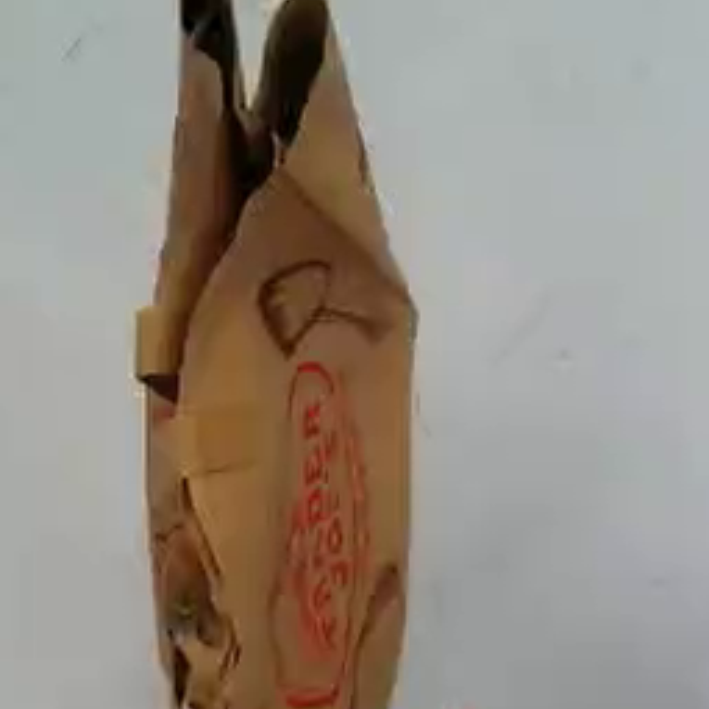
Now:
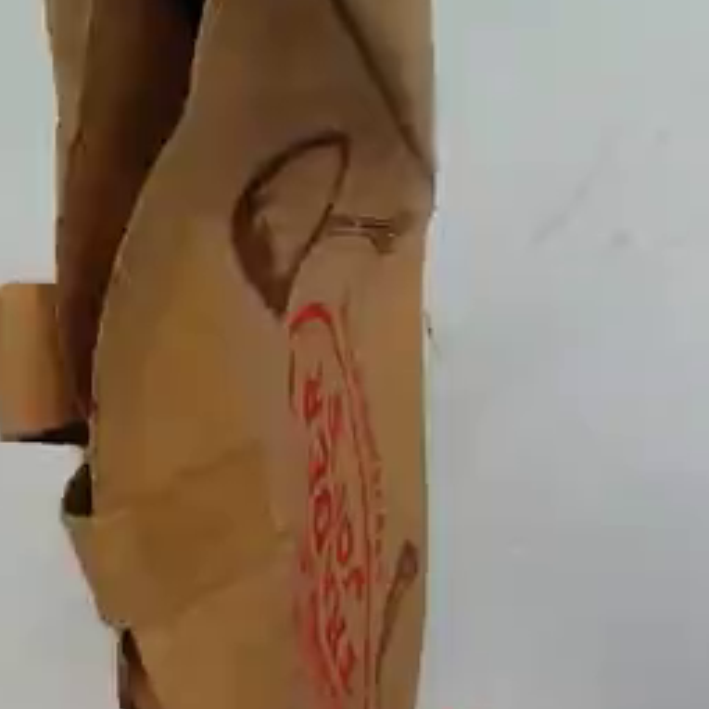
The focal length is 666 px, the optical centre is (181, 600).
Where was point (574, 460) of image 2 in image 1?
[527, 517]
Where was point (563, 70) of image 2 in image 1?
[518, 236]
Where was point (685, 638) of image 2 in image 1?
[623, 674]
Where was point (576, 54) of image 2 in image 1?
[528, 225]
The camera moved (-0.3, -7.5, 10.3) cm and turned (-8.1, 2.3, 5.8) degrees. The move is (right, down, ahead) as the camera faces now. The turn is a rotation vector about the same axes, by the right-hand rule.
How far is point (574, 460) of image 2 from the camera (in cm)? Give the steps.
Match in image 1: (527, 517)
Lens distortion: small
With the camera's turn undone = (527, 517) rotated by (8.1, -2.3, -5.8) degrees = (489, 388)
Shift in x = 489 - 574 = -85 px
Pixels from centre = 489 - 181 = 308 px
Depth = (focal length · move right - pixels from centre · move ahead) / shift = (666 · (-0.3) - 308 · 10.3) / (-85) = (-199.8 - 3172.4) / (-85) = -3372.2 / (-85) = 39.7 cm
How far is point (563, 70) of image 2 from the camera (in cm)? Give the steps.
Match in image 1: (518, 236)
Lens distortion: too large to triangulate
Estimated depth ≈ 32.7 cm
